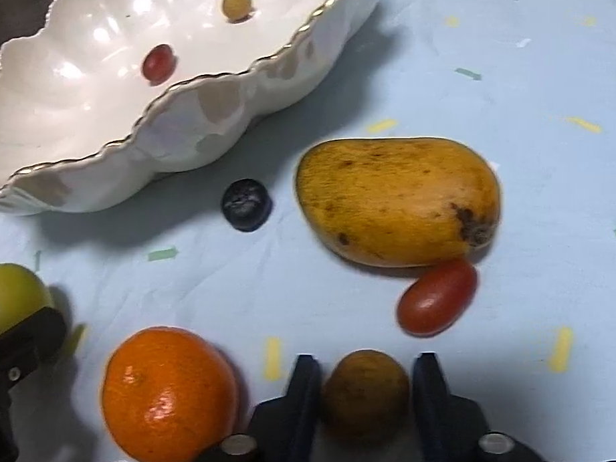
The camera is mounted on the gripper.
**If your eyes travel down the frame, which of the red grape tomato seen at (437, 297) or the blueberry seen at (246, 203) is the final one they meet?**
The red grape tomato

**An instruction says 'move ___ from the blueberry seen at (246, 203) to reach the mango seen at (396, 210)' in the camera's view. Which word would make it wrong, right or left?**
Left

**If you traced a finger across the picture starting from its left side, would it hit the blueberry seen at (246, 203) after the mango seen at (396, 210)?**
No

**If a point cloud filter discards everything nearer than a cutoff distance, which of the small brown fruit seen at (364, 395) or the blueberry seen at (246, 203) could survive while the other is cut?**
The blueberry

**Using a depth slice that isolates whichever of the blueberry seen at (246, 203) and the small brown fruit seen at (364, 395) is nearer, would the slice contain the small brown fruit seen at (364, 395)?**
Yes

